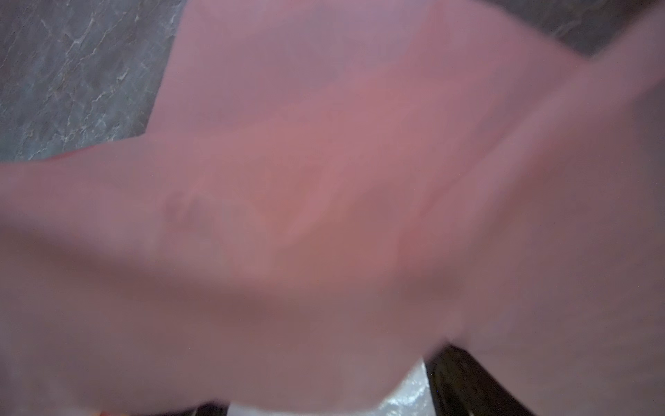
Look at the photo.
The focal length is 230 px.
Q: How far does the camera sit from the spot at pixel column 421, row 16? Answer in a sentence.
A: In this image, the depth of the spot at pixel column 421, row 16 is roughly 12.3 cm.
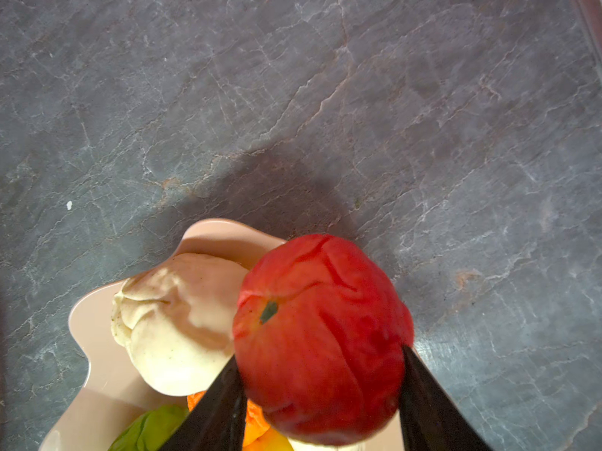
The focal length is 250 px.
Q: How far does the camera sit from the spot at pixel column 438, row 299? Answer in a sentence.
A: In this image, the depth of the spot at pixel column 438, row 299 is roughly 19.5 cm.
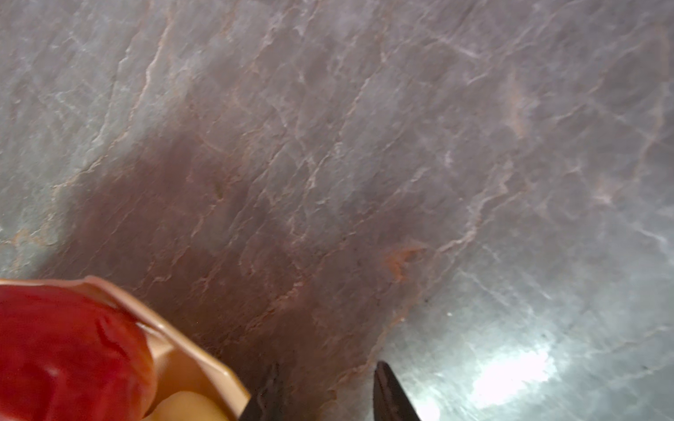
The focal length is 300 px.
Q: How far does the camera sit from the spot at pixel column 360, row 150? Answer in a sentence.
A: In this image, the depth of the spot at pixel column 360, row 150 is roughly 14.2 cm.
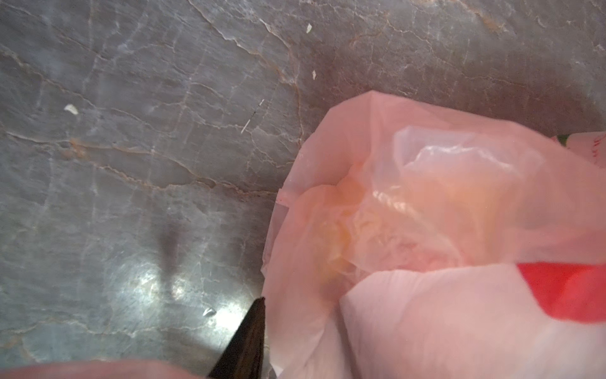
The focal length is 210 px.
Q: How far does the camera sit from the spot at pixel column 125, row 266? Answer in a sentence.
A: In this image, the depth of the spot at pixel column 125, row 266 is roughly 11.7 cm.
